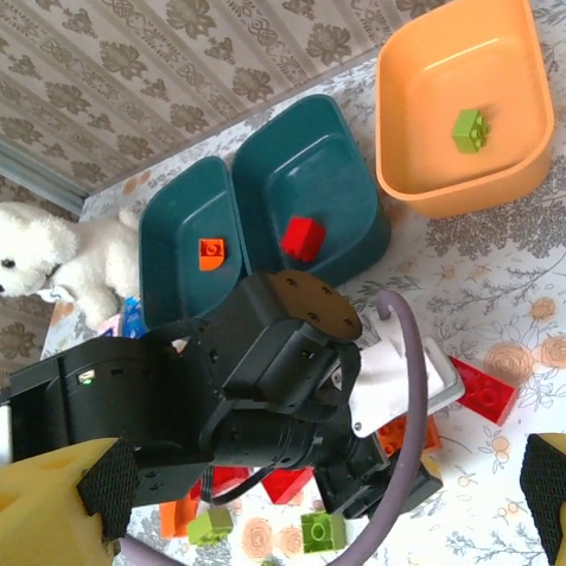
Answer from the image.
In the camera image, is it false that the green brick at (471, 129) isn't on the red brick at (303, 237)'s right? Return JSON. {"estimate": "yes"}
Which way, right or left, should the robot turn its wrist to bring the white plush dog at (37, 250) to the middle of the picture? Return JSON. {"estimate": "left"}
With pixel x increasing to the right, is the orange tray at (463, 202)'s x-coordinate minus the image centre's x positive or negative? Return JSON. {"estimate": "positive"}
Is a leftward sweep from the image centre the one that risks meeting the green brick at (471, 129)? Return JSON. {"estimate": "no"}
